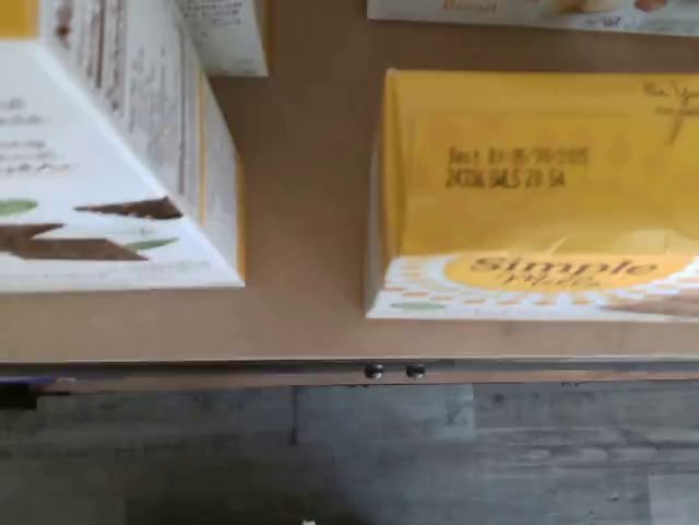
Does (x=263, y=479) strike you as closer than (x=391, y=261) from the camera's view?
No

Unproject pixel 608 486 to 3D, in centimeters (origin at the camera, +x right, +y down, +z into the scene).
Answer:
(36.5, 30.9, 97.0)

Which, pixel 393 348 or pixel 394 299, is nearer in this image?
pixel 394 299

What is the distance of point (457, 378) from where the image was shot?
0.935 meters

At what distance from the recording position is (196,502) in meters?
0.955

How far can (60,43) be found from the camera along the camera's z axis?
0.095m

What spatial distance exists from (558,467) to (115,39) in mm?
974

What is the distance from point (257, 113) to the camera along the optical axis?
0.294 m

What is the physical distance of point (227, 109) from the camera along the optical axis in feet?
0.964

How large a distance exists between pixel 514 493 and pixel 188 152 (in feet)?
2.977

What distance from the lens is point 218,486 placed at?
3.146 feet

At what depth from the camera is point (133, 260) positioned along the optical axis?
0.211m

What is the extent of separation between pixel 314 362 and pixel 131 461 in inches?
30.54

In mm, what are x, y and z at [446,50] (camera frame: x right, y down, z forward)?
(40, -102, 304)

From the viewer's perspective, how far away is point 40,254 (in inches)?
7.65

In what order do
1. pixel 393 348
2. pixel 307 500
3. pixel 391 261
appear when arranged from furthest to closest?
pixel 307 500, pixel 393 348, pixel 391 261

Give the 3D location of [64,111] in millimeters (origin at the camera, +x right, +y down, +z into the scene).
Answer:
(-47, -26, 107)

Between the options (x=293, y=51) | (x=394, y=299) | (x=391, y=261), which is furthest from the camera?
(x=293, y=51)

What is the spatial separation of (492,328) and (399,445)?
28.69 inches

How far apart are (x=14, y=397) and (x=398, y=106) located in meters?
0.899

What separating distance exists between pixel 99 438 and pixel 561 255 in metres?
0.953

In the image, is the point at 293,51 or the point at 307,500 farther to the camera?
the point at 307,500

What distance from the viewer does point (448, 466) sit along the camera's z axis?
0.968 metres
